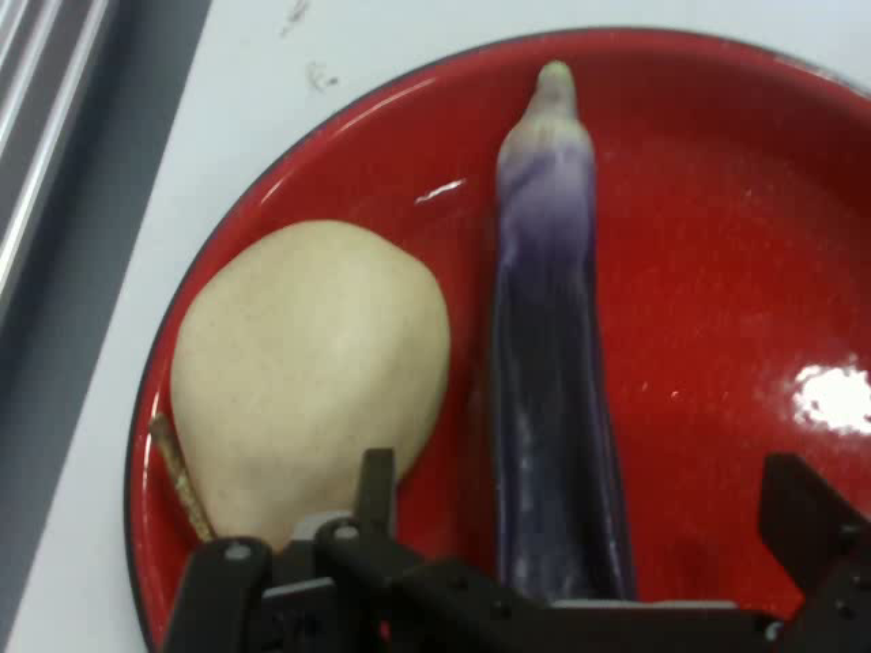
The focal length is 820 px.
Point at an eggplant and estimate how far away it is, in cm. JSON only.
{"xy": [561, 513], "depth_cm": 19.7}
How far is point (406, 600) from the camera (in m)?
0.113
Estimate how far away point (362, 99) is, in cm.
25.8
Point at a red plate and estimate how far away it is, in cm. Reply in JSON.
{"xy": [732, 148], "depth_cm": 24.8}
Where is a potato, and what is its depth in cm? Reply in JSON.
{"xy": [309, 359], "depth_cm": 19.8}
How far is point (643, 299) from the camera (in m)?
0.249
